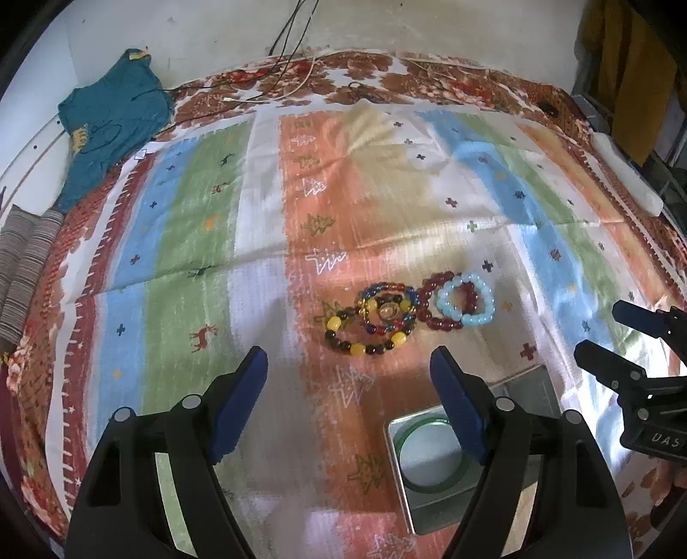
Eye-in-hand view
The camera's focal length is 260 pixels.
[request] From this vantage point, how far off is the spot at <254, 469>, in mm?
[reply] 170
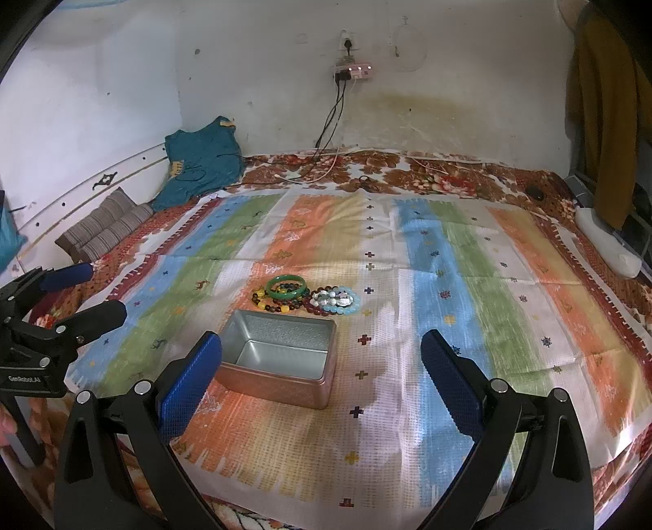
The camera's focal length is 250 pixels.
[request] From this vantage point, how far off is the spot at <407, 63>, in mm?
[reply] 760
